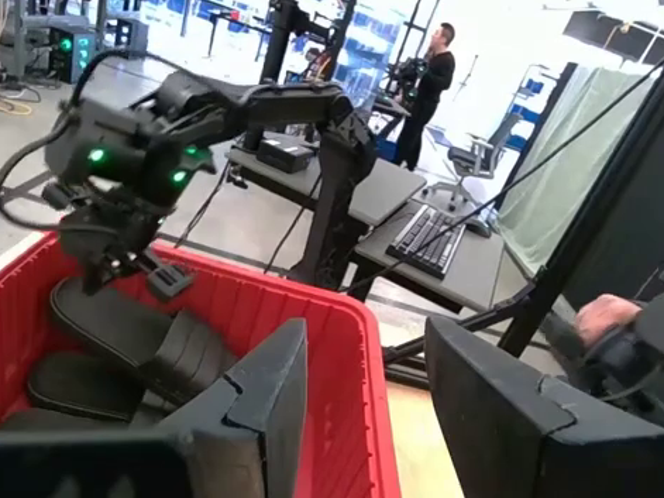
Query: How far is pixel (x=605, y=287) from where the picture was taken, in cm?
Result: Estimated at 342.3 cm.
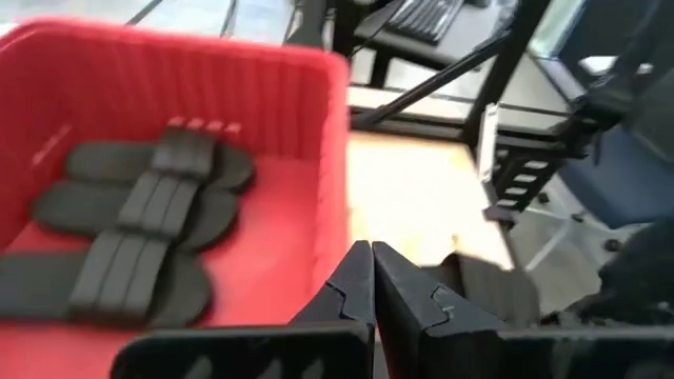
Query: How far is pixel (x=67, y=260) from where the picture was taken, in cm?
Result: Estimated at 40.7 cm.
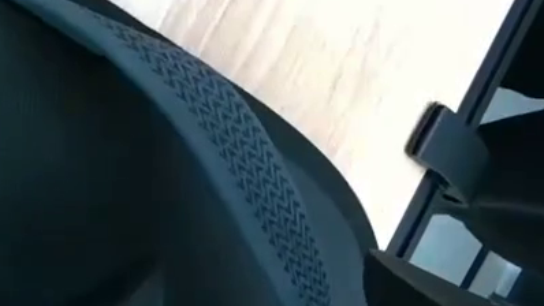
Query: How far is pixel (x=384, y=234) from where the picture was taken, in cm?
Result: Estimated at 21.0 cm.
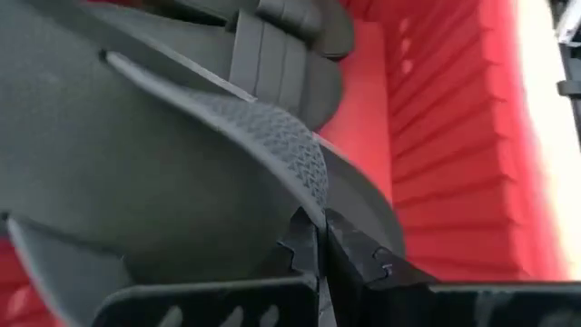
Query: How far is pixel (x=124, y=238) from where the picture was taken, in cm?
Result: Estimated at 11.7 cm.
